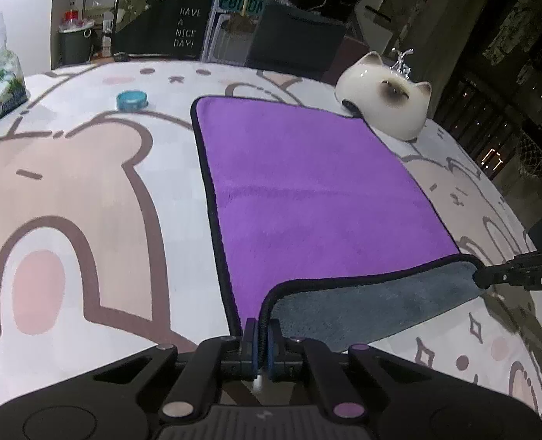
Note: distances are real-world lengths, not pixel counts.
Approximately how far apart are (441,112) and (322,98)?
2.896m

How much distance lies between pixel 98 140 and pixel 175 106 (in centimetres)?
11.0

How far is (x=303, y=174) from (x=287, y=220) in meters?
0.072

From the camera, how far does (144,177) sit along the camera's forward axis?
9.11 inches

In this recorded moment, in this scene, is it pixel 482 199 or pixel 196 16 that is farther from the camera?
pixel 196 16

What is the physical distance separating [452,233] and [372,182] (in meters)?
0.136

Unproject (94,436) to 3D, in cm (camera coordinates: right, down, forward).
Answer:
(-3.6, 4.2, 3.8)

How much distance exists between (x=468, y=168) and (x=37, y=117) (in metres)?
0.801

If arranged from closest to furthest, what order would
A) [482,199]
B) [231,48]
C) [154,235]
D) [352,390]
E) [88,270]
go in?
[352,390], [88,270], [154,235], [482,199], [231,48]

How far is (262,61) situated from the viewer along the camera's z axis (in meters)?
1.044

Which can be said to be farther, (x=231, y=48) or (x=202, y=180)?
(x=231, y=48)

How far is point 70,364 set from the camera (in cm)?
12.0

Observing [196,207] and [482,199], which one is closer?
[196,207]

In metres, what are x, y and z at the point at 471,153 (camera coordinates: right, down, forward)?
(2.021, -0.744, 2.375)

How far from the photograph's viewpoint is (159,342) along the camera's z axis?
14.9cm

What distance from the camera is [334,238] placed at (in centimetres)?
24.2

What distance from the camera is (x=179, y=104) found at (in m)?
0.327

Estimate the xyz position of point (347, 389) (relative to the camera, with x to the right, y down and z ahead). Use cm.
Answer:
(2.0, 4.3, 6.4)

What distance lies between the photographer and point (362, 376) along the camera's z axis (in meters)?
0.075

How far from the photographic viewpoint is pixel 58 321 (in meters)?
0.132

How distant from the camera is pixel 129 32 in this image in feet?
4.692

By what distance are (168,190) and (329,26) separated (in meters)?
1.142

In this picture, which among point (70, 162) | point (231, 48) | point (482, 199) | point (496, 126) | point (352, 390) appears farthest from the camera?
point (496, 126)
